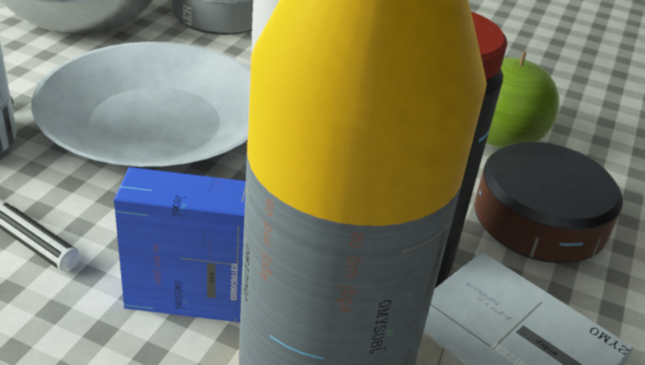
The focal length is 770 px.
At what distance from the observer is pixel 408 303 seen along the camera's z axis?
0.891 ft

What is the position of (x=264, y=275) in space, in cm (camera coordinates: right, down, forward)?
(-2.1, 3.3, 27.1)

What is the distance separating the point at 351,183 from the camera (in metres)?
0.229

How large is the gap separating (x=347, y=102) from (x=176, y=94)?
14.42 inches

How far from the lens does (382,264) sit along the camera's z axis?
25.1 centimetres

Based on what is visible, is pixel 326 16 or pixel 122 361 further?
pixel 122 361

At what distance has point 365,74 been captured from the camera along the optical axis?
0.213 m

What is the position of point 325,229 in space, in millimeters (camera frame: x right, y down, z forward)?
(1, 15, 242)

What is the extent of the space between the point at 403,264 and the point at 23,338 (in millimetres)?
220

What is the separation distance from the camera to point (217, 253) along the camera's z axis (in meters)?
0.370

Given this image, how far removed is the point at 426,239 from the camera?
10.00 inches

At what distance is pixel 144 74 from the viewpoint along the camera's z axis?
0.570m

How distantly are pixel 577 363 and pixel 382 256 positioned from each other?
0.165 meters

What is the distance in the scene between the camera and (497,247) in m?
0.466

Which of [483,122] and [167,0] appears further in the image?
[167,0]

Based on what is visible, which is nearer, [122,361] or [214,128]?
[122,361]

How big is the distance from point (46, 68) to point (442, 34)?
44.1 cm

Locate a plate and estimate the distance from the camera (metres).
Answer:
(145, 103), 0.548 metres
